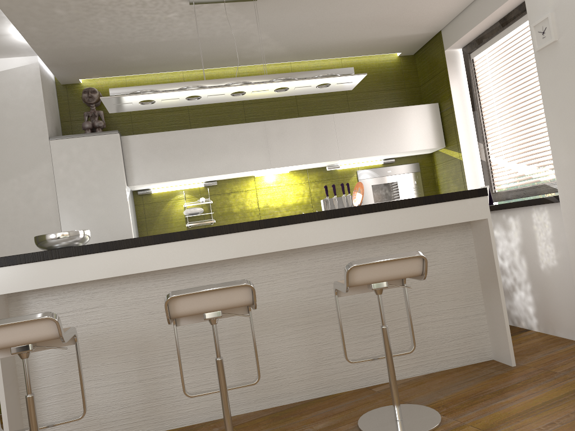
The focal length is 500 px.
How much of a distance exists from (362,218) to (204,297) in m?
1.19

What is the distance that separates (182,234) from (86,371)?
971 millimetres

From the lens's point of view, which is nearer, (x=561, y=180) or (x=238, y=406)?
(x=238, y=406)

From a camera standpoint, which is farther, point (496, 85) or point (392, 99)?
point (496, 85)

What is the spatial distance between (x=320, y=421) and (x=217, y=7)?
2764mm

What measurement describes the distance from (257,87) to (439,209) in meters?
1.38

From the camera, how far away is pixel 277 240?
290cm

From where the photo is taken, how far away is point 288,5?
3600mm

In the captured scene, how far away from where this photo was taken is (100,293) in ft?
9.50

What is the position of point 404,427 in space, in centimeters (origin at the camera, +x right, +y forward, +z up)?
(57, 242, -103)

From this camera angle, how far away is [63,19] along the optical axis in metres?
3.32

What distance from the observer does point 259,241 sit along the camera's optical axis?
9.44 feet

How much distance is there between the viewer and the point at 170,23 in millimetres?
3613

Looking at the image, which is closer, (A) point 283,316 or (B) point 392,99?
(A) point 283,316

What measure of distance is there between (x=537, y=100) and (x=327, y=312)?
229 centimetres

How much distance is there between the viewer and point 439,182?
500 cm

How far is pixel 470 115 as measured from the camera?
457 centimetres

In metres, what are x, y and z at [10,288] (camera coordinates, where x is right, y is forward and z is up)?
(-1.46, 2.62, -0.39)

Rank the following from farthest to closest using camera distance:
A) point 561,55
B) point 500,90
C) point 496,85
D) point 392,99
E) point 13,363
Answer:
point 496,85, point 392,99, point 500,90, point 561,55, point 13,363

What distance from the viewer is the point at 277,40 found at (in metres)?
4.22

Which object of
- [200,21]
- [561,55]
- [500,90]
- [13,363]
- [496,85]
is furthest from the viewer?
[496,85]

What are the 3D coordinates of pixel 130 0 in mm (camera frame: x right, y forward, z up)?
(-1011, 3206, 1383)

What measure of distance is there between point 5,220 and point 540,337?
13.6ft
